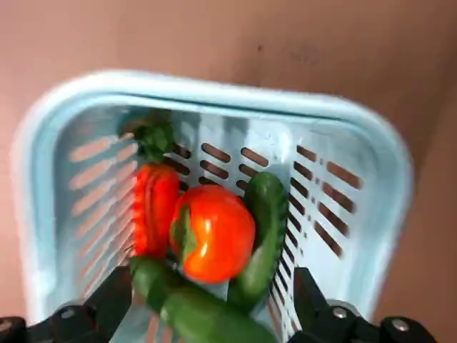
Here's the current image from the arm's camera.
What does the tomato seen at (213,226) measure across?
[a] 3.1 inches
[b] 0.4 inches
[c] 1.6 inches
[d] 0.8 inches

a

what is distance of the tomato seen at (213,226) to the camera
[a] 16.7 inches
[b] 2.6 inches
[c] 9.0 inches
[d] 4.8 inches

c

